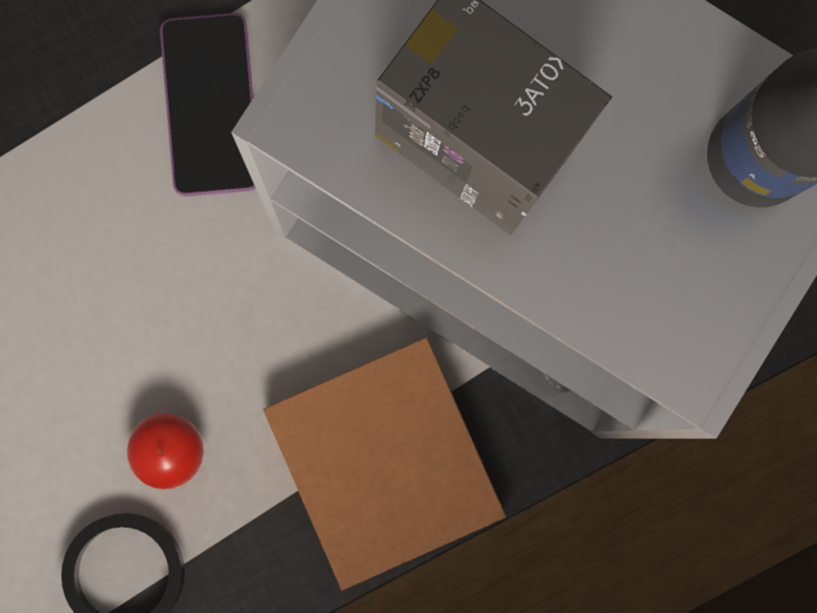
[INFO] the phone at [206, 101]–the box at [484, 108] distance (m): 0.67
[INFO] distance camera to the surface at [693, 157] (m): 0.99
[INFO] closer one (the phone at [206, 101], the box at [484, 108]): box
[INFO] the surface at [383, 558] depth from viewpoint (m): 1.40
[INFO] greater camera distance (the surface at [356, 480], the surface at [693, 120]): surface at [356, 480]
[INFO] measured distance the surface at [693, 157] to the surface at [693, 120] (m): 0.02
